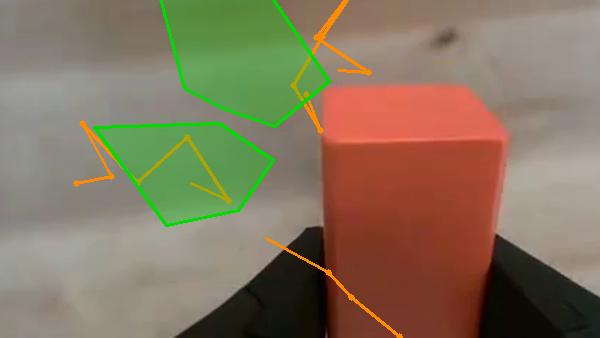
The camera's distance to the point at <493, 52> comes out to 11.9cm.
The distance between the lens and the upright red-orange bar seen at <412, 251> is 7.9cm.
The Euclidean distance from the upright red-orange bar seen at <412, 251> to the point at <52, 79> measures 9.3cm.
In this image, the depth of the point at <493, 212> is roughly 7.6cm.
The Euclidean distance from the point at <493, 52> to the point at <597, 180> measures 6.1cm.
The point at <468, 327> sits 8.5cm from the camera.
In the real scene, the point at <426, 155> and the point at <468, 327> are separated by 3.6cm, point to point.
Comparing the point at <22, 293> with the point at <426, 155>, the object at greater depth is the point at <22, 293>.
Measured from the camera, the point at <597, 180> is 14.2cm away.
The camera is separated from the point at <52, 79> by 11.7cm.
